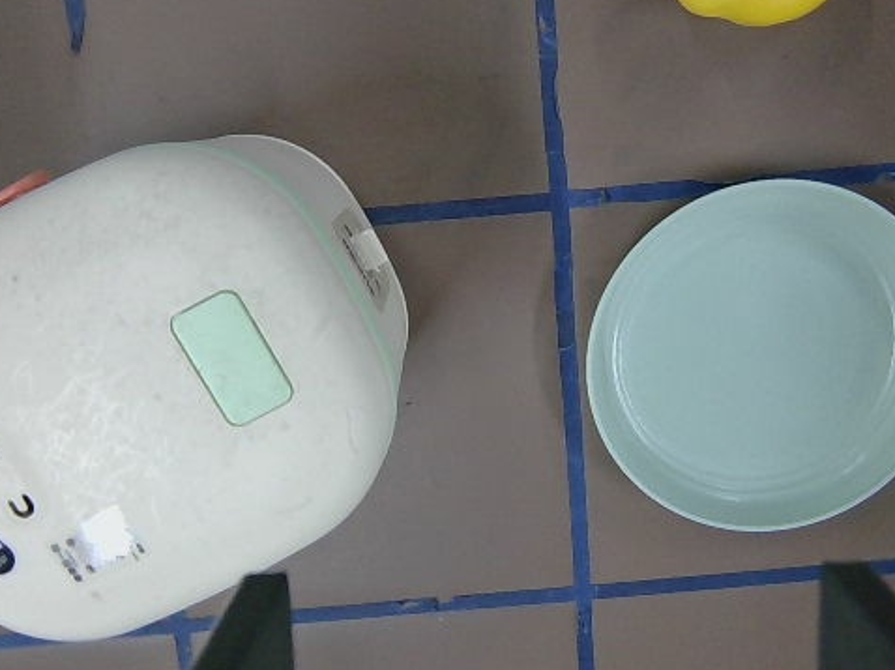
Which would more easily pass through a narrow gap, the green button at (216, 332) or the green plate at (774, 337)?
The green button.

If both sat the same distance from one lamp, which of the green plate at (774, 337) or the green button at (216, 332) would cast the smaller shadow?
The green button.

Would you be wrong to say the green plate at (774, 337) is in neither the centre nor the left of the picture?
No.

